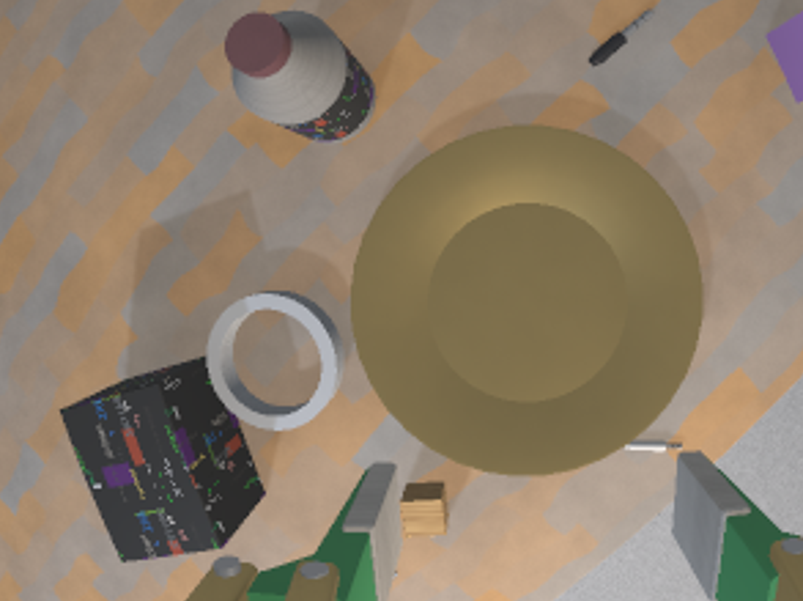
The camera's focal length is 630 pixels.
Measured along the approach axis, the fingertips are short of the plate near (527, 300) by 11.5 inches.
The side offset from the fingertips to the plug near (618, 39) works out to 3.0 inches to the right.
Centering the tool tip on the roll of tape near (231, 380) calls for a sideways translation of 7.8 inches to the left.
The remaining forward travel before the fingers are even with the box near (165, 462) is 8.1 inches.
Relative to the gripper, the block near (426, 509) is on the left.
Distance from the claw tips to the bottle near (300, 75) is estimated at 9.5 inches.
